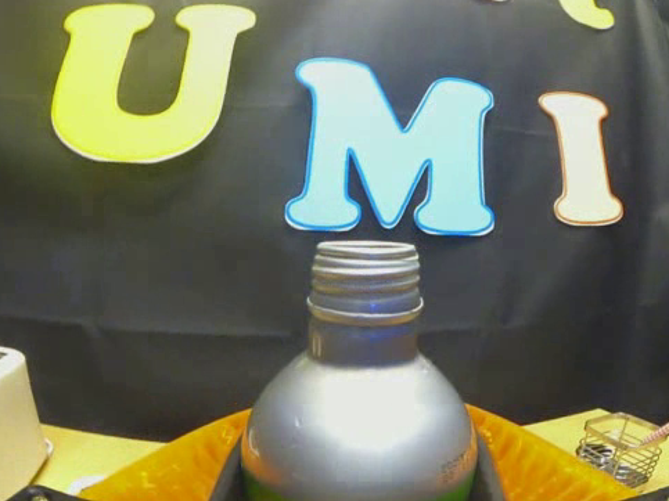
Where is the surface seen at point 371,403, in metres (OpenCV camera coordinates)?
(0.008, 0.041, 0.101)

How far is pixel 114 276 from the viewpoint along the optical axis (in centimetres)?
57.0

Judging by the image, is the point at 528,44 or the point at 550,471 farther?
the point at 528,44

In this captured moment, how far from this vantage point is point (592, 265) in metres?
0.738

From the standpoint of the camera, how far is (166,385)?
58.0 cm

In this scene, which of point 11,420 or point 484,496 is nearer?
point 484,496

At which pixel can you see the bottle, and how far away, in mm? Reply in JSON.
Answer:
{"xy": [360, 492], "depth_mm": 89}

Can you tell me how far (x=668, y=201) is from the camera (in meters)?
0.781

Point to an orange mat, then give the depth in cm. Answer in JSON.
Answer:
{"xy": [536, 472], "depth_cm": 9.4}

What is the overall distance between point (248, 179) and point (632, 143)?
0.778 meters

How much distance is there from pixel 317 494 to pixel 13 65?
0.785 meters

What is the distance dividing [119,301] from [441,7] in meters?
0.768

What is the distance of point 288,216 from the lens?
617mm

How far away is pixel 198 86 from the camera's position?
1.962 ft

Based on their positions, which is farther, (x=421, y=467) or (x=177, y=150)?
(x=177, y=150)

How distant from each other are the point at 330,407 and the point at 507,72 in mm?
802

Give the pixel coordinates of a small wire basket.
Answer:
[619, 447]

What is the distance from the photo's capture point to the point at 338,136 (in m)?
0.635

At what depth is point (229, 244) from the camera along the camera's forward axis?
0.602 meters

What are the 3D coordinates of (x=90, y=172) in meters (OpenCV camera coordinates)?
(-0.342, -0.121, 0.563)
